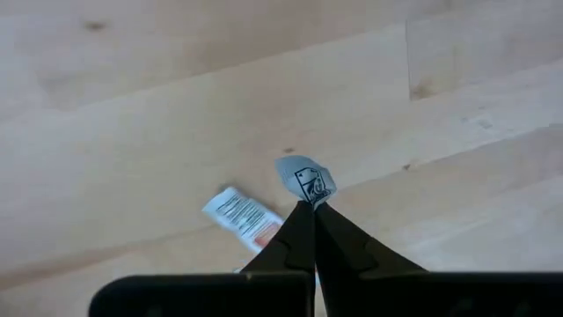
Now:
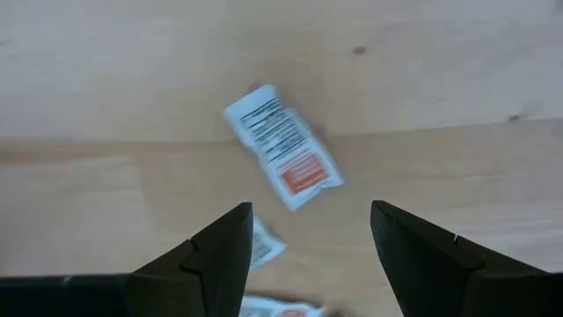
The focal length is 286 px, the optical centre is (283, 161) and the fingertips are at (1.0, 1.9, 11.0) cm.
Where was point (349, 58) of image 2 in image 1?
[283, 155]
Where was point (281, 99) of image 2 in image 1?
[240, 193]
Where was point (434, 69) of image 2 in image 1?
[342, 148]
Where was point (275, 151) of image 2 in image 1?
[245, 226]
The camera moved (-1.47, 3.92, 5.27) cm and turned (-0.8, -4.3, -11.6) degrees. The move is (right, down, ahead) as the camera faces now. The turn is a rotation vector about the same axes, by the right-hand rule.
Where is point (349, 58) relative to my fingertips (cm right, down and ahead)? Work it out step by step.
Match in image 1: (283, 155)
Lens distortion: small
Without the rotation = (283, 155) rotated by (0.8, 4.3, 11.6) degrees = (306, 153)
Disparity in y = 153 - 58 = 95 px
Pixels from centre = 153 - 161 = -8 px
Depth = (focal length × move down - pixels from centre × move ahead) / disparity = (286 × 3.92 - (-8) × 5.27) / 95 = (1121.12 - (-42.16)) / 95 = 1163.28 / 95 = 12.2 cm
Right of the camera = (x - centre x) × depth / focal length = (349 - 283) × 12.2 / 286 = 2.8 cm
Down from the camera = (y - centre y) × depth / focal length = (58 - 161) × 12.2 / 286 = -4.4 cm
From the fingertips = (right, down, depth) - fingertips = (2.8, -4.4, 12.2) - (1.0, 1.9, 11.0) = (1.8, -6.3, 1.2) cm
Would the fingertips close on that exact spot? no
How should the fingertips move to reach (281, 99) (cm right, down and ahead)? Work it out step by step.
Match in image 1: (240, 193)
Lens distortion: small
Without the rotation = (240, 193) rotated by (0.8, 4.3, 11.6) degrees = (257, 182)
Disparity in y = 182 - 99 = 83 px
Pixels from centre = 182 - 161 = 21 px
Depth = (focal length × move down - pixels from centre × move ahead) / disparity = (286 × 3.92 - 21 × 5.27) / 83 = (1121.12 - 110.67) / 83 = 1010.45 / 83 = 12.2 cm
Right of the camera = (x - centre x) × depth / focal length = (281 - 283) × 12.2 / 286 = -0.1 cm
Down from the camera = (y - centre y) × depth / focal length = (99 - 161) × 12.2 / 286 = -2.6 cm
From the fingertips = (right, down, depth) - fingertips = (-0.1, -2.6, 12.2) - (1.0, 1.9, 11.0) = (-1.1, -4.5, 1.2) cm
Would the fingertips close on that exact spot? no
